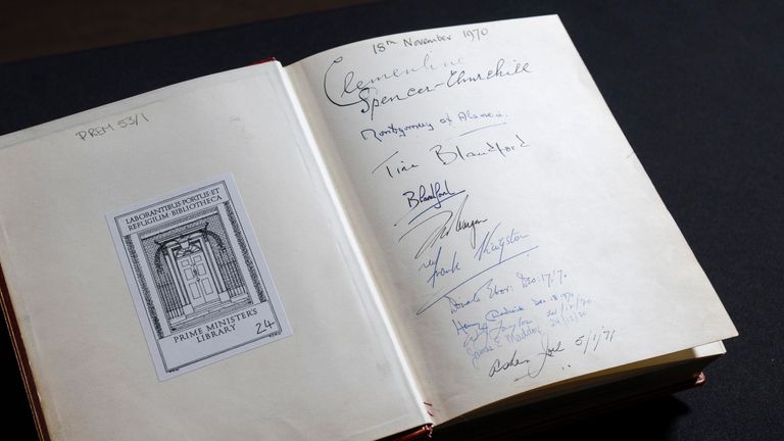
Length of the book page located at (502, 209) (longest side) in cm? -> ~21.7cm
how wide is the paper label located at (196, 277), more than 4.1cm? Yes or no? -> yes
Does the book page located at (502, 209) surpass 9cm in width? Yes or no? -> yes
